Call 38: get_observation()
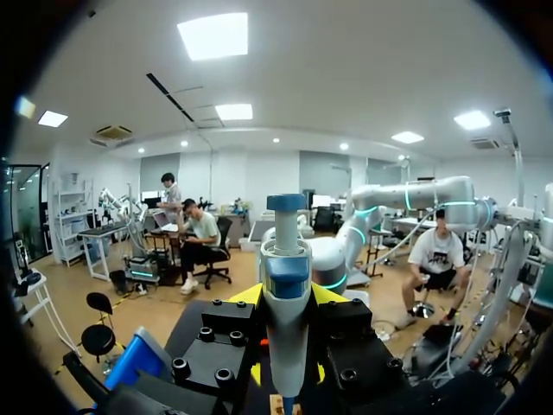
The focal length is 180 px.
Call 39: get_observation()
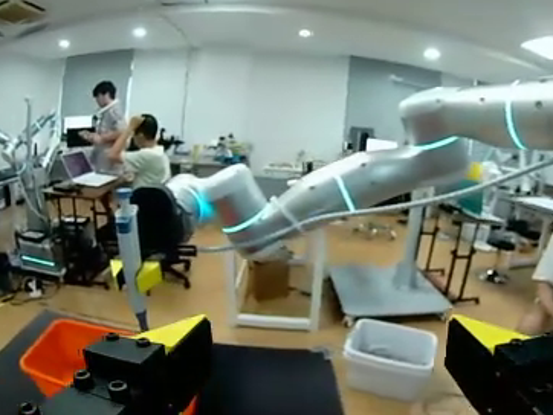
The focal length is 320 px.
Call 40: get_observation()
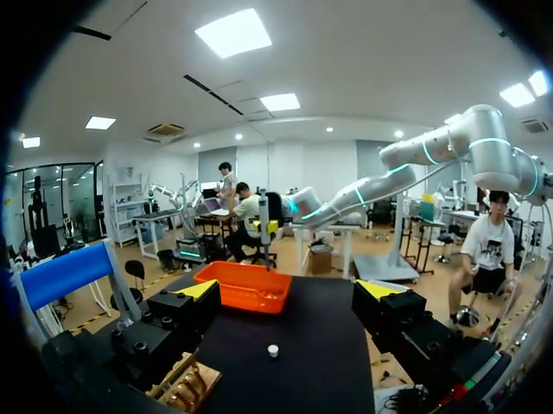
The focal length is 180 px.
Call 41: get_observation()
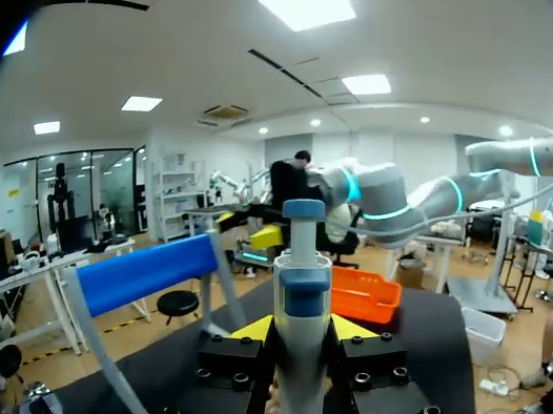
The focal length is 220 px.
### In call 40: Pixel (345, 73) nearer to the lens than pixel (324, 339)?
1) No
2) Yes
1) No

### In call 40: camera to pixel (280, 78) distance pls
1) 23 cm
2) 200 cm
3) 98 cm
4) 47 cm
2) 200 cm

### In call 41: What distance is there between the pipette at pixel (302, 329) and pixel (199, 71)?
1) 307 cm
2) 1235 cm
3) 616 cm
1) 307 cm

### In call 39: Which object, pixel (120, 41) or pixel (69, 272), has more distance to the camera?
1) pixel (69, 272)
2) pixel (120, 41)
2) pixel (120, 41)

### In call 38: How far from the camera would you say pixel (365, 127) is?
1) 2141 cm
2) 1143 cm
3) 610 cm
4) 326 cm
4) 326 cm

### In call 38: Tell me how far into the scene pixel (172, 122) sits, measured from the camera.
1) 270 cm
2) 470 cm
1) 270 cm

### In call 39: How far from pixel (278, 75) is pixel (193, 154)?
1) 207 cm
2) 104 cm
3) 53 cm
1) 207 cm

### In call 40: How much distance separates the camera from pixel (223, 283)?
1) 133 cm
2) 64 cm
2) 64 cm

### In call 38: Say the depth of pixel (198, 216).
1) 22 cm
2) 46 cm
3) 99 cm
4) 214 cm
4) 214 cm

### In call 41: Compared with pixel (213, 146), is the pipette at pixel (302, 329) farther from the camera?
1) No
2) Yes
1) No

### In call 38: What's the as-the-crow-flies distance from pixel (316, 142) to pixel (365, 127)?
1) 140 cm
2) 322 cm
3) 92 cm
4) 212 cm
1) 140 cm

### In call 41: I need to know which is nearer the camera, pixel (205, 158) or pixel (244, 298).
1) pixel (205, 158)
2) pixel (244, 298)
2) pixel (244, 298)

